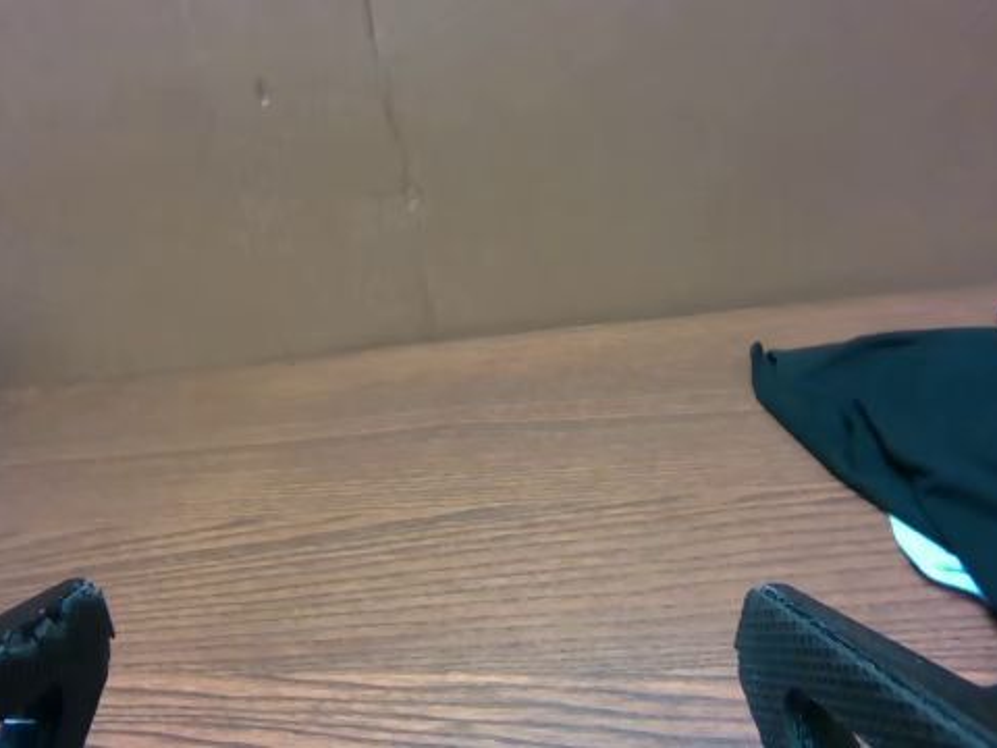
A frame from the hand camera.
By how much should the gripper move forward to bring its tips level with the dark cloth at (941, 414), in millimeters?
Close to 267 millimeters.

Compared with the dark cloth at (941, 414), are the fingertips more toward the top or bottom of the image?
The fingertips are nearer the bottom of the image than the dark cloth at (941, 414).

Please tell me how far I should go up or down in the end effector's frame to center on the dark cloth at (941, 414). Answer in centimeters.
It's 11.0 centimeters down in the gripper's frame.

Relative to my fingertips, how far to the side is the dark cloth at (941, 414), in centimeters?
29.6 centimeters to the right, roughly.

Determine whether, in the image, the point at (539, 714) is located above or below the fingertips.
In the image, the point at (539, 714) is below the fingertips.

